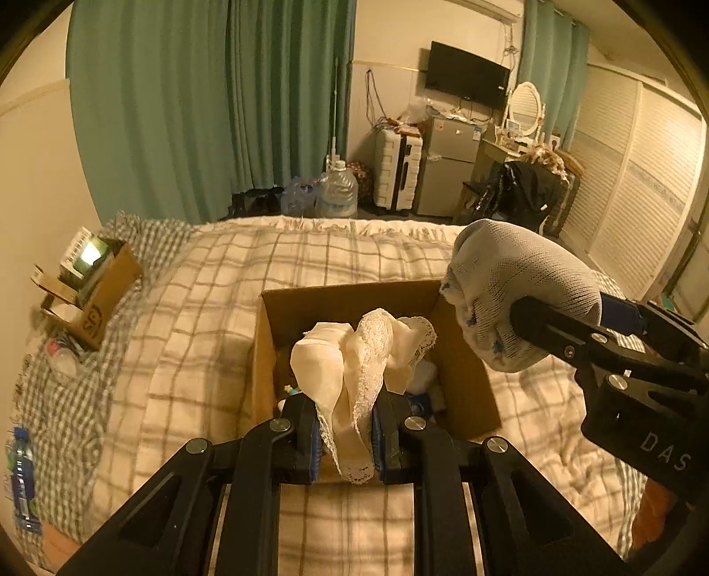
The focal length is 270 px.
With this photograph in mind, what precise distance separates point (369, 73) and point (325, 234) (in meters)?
1.759

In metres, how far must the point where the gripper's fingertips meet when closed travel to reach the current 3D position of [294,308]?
0.185

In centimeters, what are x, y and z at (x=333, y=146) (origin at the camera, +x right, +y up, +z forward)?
(-10.3, 112.5, 176.9)

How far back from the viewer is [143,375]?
25.5cm

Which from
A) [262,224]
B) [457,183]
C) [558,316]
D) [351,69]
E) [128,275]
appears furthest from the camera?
[457,183]

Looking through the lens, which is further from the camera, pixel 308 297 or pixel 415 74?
pixel 415 74

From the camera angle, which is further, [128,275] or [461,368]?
[128,275]

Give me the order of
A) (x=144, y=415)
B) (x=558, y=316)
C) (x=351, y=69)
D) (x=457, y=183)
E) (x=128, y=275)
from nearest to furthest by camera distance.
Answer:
(x=558, y=316) < (x=144, y=415) < (x=128, y=275) < (x=351, y=69) < (x=457, y=183)

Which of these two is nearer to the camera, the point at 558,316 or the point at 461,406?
the point at 558,316

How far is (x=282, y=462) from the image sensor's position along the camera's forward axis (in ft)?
0.210

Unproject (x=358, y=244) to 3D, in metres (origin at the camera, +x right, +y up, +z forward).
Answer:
(0.020, 0.102, 0.493)

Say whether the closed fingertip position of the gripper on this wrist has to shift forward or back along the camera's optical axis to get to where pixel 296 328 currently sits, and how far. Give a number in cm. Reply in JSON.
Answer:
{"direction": "forward", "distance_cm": 20.0}

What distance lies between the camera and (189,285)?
37.9 centimetres

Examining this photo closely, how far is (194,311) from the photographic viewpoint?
1.140ft

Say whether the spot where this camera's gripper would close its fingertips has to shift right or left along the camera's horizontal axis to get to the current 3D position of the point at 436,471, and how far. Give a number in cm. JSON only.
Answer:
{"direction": "right", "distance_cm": 2.2}

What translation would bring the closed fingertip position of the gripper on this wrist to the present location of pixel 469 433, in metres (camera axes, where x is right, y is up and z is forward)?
(0.125, -0.102, 0.106)

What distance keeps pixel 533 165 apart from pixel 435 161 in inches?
29.41

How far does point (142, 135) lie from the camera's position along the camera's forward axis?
2.417ft

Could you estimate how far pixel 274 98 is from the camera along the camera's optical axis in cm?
146.2

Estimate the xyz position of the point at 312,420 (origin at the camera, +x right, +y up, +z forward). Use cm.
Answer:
(-1.1, -3.9, 8.1)

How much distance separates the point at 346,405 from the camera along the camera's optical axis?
0.100 meters

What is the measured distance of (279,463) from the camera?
0.063 metres

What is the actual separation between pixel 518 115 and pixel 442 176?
1.072 m

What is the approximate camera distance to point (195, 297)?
0.365 meters

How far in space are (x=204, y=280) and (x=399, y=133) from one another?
5.394 ft

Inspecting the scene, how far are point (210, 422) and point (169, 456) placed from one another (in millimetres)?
67

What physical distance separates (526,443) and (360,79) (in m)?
2.121
